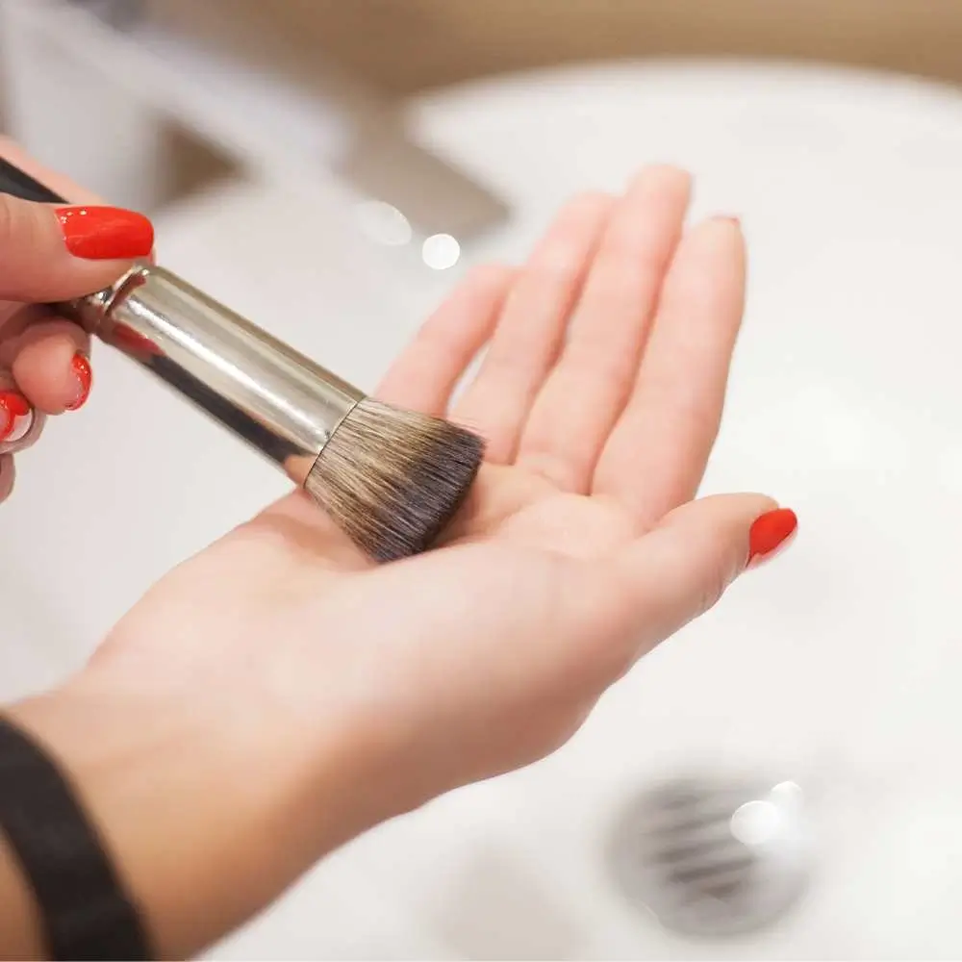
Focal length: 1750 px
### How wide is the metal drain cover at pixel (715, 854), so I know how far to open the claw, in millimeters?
approx. 63 mm

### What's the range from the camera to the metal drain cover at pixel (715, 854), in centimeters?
approx. 55.8 cm

